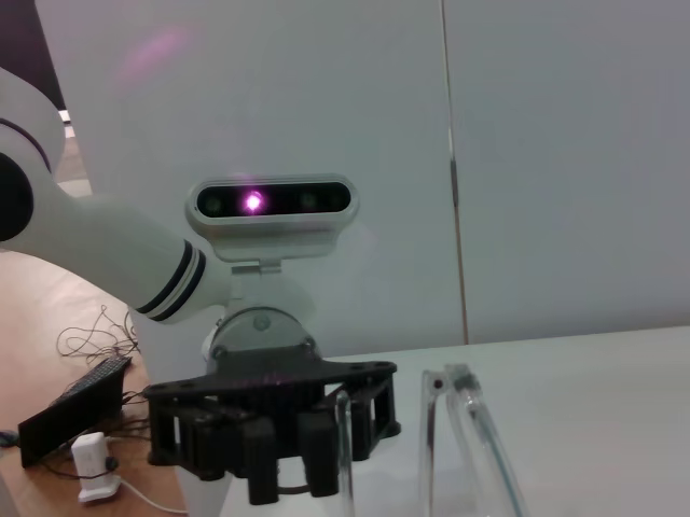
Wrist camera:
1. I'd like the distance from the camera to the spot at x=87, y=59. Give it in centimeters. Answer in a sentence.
The distance from the camera to the spot at x=87, y=59 is 61.2 cm.
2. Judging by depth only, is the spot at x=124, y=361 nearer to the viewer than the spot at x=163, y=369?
No
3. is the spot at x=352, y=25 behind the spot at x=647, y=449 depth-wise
Yes
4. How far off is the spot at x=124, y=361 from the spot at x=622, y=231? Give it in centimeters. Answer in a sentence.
As the crow flies, the spot at x=622, y=231 to the spot at x=124, y=361 is 172.3 cm.
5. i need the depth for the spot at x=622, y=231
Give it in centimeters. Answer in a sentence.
Measured from the camera, the spot at x=622, y=231 is 68.9 cm away.
